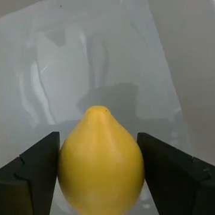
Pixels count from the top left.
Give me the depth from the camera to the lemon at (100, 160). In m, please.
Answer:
about 0.081 m
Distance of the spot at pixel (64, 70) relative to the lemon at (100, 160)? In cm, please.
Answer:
about 6.2 cm
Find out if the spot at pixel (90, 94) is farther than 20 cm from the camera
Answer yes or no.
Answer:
no
